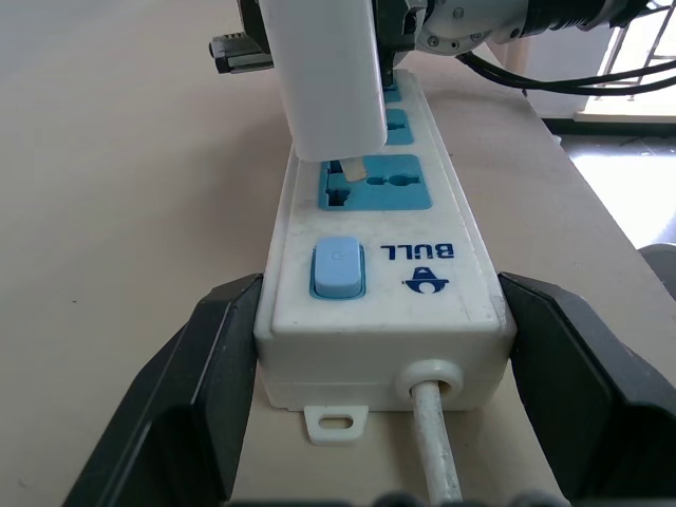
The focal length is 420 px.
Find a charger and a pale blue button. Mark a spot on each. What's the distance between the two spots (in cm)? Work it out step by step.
Charger: pixel (327, 74), depth ≈ 8.9 cm
Pale blue button: pixel (338, 267), depth ≈ 9.8 cm
Difference across the image ≈ 4.2 cm
Depth difference = 9.8 − 8.9 = 0.9 cm
Total distance = √(difference across the image² + depth difference²) = √(4.2² + 0.9²) = 4.3 cm
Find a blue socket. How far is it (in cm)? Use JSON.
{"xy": [376, 183], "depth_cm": 13.8}
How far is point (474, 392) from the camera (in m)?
0.102
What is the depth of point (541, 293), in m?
0.083
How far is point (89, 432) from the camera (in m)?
0.106
